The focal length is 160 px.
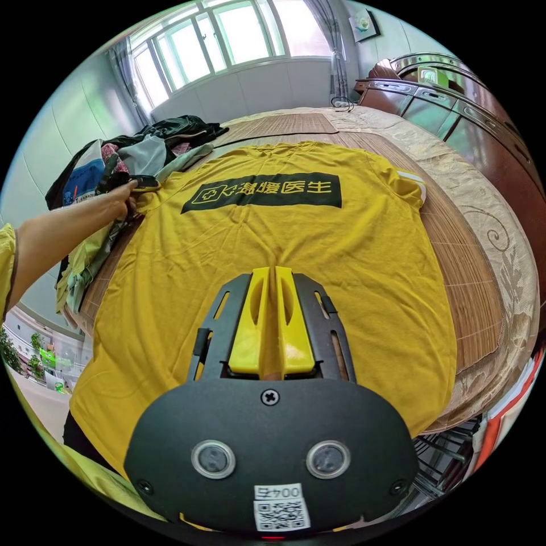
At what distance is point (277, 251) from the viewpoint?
238mm

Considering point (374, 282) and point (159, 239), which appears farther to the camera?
point (159, 239)

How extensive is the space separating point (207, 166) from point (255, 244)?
48.7 cm

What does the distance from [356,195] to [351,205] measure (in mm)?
40

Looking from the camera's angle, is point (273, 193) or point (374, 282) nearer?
point (374, 282)

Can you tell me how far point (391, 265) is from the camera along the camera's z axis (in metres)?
0.192

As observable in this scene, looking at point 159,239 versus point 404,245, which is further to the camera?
point 159,239

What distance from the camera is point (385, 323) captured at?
6.28 inches

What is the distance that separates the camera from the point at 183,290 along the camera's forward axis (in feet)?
0.768

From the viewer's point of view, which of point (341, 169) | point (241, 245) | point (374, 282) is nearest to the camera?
point (374, 282)

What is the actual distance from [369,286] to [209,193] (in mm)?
425

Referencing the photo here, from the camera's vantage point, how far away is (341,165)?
34.1cm

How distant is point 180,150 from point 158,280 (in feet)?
2.970

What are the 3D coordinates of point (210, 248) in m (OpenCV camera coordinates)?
(-0.113, -0.051, 0.268)

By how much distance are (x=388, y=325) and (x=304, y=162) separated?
435 millimetres

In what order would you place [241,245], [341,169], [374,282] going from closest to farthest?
1. [374,282]
2. [241,245]
3. [341,169]

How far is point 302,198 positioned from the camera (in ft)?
0.956

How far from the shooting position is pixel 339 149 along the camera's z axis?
0.390 meters

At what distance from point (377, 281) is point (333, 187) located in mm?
224

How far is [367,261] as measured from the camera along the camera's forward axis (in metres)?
0.203

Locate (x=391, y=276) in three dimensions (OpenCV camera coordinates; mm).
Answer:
(161, -1, 185)

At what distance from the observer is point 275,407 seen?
4.4cm

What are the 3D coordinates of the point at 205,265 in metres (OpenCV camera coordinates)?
(-0.114, -0.018, 0.250)
